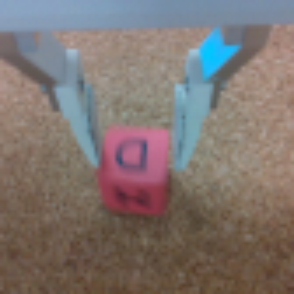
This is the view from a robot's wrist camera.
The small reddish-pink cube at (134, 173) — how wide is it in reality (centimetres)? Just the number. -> 3.3
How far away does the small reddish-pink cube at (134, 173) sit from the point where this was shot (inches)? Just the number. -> 7.0
